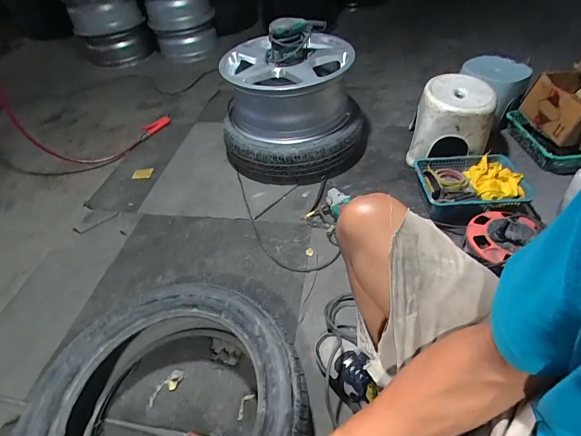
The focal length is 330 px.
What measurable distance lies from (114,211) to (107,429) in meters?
0.750

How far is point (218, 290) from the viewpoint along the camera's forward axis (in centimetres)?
74.7

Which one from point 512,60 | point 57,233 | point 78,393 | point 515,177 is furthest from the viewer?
point 512,60

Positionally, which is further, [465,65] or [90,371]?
[465,65]

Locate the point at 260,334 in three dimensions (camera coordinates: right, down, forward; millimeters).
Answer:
(-60, 233, 652)

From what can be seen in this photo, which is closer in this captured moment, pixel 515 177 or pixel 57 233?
pixel 515 177

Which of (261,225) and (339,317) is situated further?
(261,225)

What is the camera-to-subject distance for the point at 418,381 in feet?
1.227

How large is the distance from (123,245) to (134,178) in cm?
37.7

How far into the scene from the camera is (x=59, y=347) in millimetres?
837

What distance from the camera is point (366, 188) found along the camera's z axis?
3.834ft

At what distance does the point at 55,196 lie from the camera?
1.276 meters

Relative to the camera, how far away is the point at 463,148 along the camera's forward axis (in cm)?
107.7

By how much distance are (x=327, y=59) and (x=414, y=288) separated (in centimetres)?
96.2

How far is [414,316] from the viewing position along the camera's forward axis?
415mm

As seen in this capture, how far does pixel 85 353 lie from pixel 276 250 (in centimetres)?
53.8

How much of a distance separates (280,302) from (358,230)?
1.655 feet

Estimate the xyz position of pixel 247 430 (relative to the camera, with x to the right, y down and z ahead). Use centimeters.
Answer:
(-9.2, 44.9, 69.1)

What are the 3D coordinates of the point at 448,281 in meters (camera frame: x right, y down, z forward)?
(0.195, 0.078, 0.405)

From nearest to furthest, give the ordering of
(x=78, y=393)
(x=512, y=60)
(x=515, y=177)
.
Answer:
(x=78, y=393) → (x=515, y=177) → (x=512, y=60)

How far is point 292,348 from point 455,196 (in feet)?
2.178

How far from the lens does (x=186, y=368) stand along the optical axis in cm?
77.1

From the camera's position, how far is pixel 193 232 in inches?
43.36
